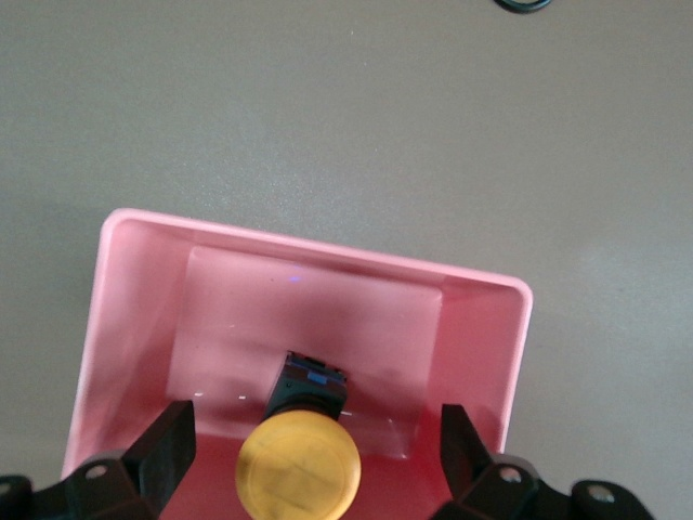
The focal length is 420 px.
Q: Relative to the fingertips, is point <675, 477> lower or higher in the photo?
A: lower
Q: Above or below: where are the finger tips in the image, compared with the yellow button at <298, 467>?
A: above
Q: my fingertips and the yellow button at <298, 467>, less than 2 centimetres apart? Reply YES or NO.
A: NO
